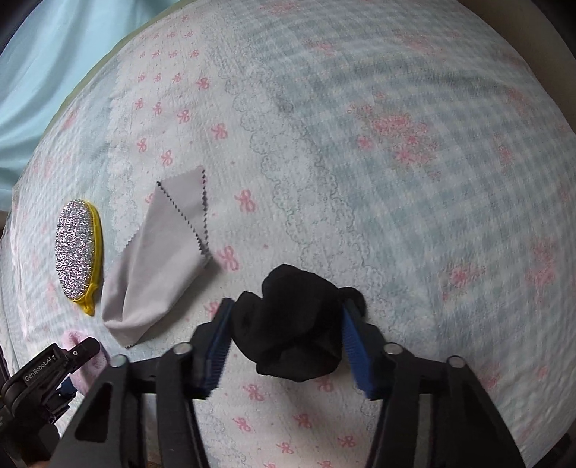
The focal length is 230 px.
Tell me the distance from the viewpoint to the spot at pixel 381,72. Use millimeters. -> 127 mm.
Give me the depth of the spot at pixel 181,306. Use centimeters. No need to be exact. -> 14 cm.
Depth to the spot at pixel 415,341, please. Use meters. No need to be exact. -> 0.11 m.
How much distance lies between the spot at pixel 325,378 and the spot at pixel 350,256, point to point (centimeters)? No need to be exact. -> 7 cm.
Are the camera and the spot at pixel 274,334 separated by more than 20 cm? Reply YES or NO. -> NO.
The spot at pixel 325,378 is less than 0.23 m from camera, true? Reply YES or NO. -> YES.
